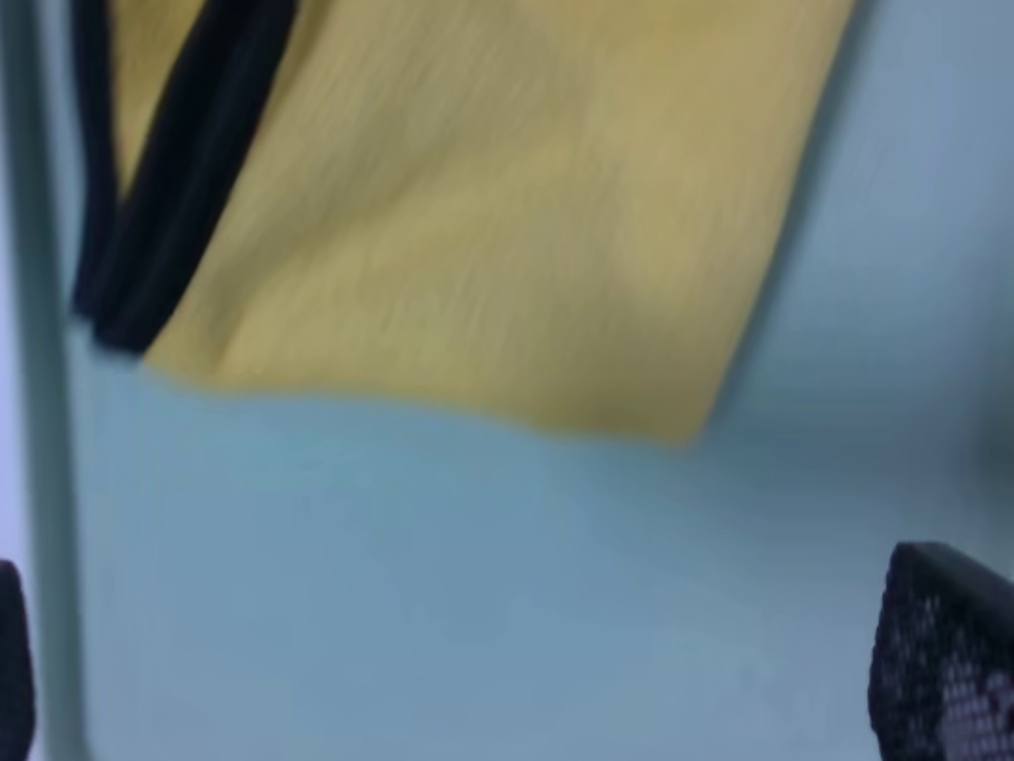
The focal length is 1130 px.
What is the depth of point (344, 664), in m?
0.312
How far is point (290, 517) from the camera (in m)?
0.300
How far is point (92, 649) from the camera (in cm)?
30.5
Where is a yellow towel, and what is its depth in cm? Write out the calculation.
Pixel: (507, 207)
Opposite edges: (286, 56), (779, 217)
Size in pixels = √((779 − 286)² + (217 − 56)²) = 519 px
Real size ≈ 12.0 cm
Depth = focal length × real size / size in pixels = 1130 × 12.0 / 519 = 26.1 cm
